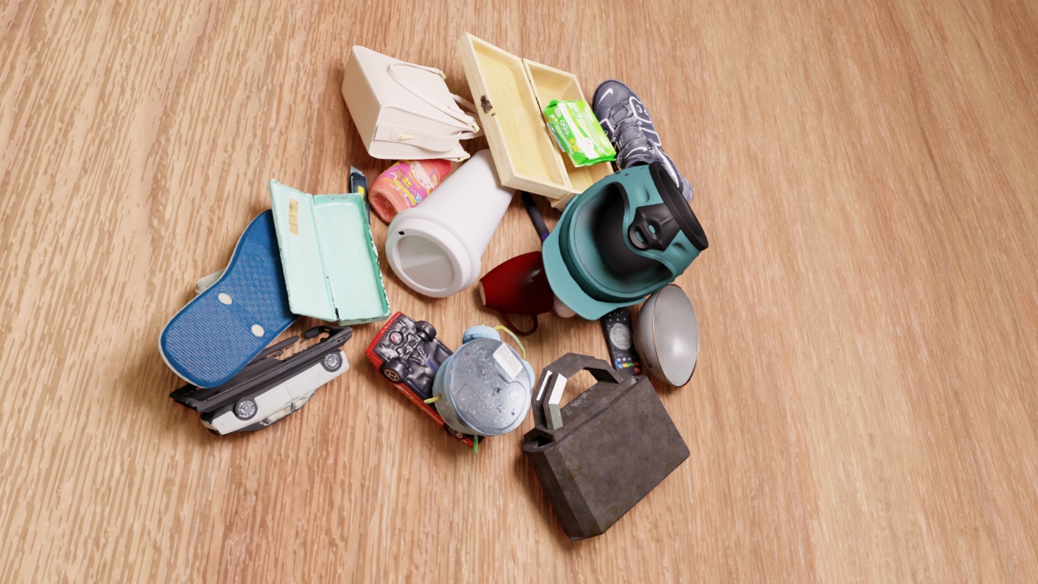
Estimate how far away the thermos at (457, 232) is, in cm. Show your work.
Edge pixels: (398, 277), (512, 189)
Physical span across the line of sight ~ 19.7 cm
Span in pixels = sqrt((512 - 398)**2 + (277 - 189)**2) = 144 px
Focal length ~ 740 px
Distance = focal length * physical span / span in pixels = 740 * 19.7 / 144 = 101.2 cm
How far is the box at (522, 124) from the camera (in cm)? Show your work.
Edge pixels: (499, 48), (561, 210)
Physical span across the line of sight ~ 26.2 cm
Span in pixels = sqrt((561 - 499)**2 + (210 - 48)**2) = 173 px
Distance = focal length * physical span / span in pixels = 740 * 26.2 / 173 = 112.1 cm
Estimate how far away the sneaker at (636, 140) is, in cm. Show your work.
Edge pixels: (615, 80), (686, 201)
Physical span across the line of sight ~ 22.3 cm
Span in pixels = sqrt((686 - 615)**2 + (201 - 80)**2) = 140 px
Distance = focal length * physical span / span in pixels = 740 * 22.3 / 140 = 117.9 cm
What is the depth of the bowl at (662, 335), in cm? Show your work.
Edge pixels: (671, 283), (671, 385)
Physical span across the line of sight ~ 14.9 cm
Span in pixels = 385 - 283 = 102 px
Distance = focal length * physical span / span in pixels = 740 * 14.9 / 102 = 108.1 cm
